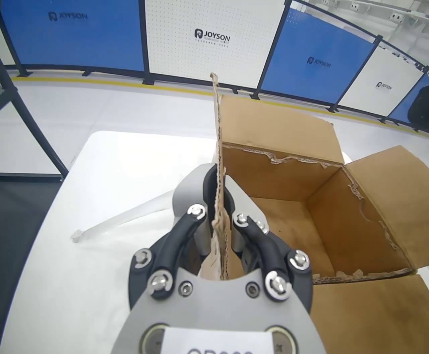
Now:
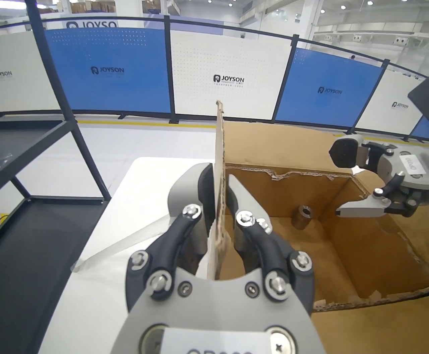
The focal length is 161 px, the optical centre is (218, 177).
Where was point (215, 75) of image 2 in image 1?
[196, 30]
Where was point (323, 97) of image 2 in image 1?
[311, 68]
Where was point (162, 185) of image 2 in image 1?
[124, 166]
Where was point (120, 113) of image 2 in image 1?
[85, 69]
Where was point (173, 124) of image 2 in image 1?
[147, 85]
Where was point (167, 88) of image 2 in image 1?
[139, 41]
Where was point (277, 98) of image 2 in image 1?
[264, 63]
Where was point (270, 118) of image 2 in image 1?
[255, 86]
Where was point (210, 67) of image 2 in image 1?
[191, 18]
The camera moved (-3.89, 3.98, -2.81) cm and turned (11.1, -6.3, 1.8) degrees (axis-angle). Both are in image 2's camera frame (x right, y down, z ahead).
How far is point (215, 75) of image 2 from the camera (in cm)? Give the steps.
Match in image 1: (196, 30)
Lens distortion: too large to triangulate
Depth ≈ 201.8 cm
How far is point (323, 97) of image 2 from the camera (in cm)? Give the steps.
Match in image 1: (311, 68)
Lens distortion: too large to triangulate
Depth ≈ 223.3 cm
